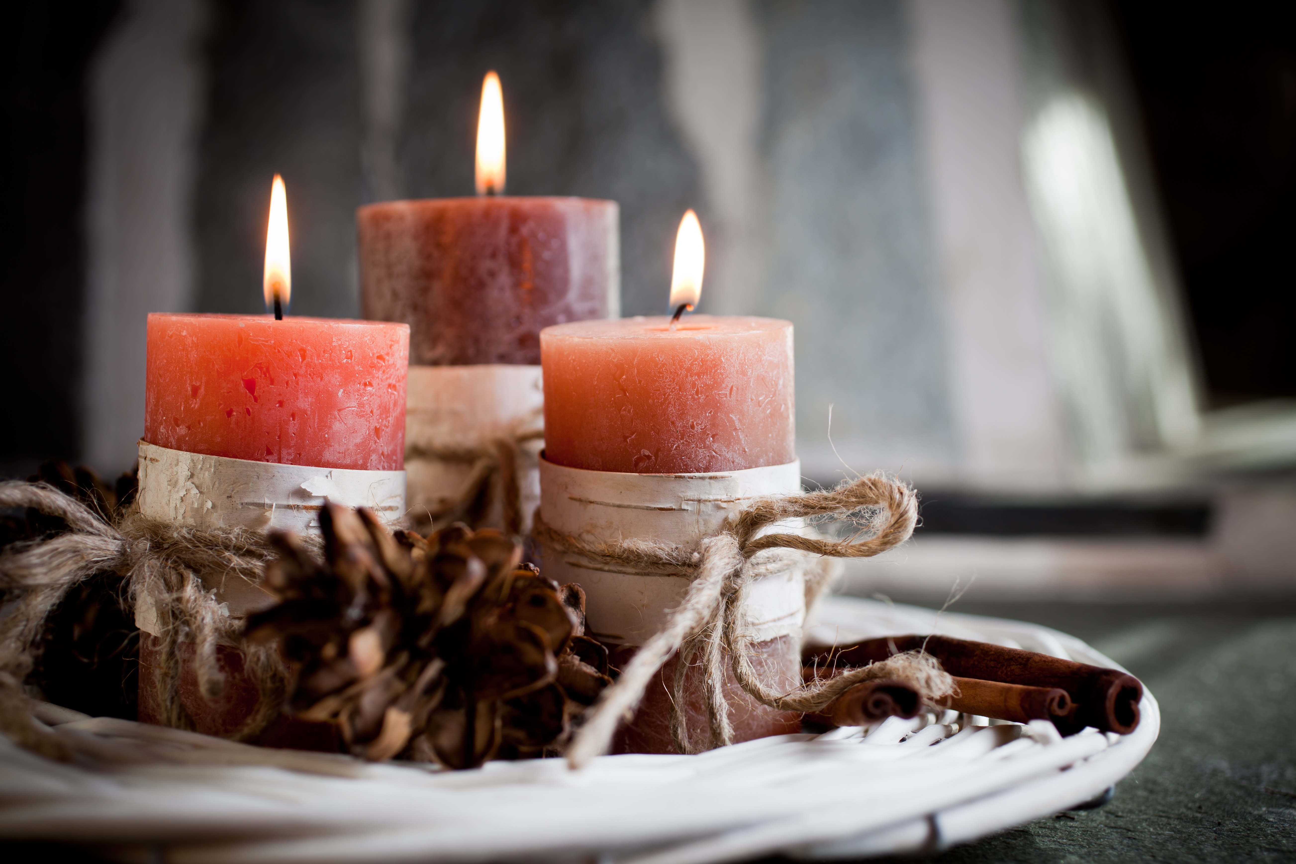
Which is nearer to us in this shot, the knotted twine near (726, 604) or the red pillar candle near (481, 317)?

knotted twine

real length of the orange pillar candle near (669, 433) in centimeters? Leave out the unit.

13.8

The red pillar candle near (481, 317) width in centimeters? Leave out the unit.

7.8

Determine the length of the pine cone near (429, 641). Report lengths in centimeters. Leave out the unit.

7.8

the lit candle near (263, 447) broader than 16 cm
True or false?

False

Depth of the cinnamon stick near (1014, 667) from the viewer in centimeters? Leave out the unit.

36.3

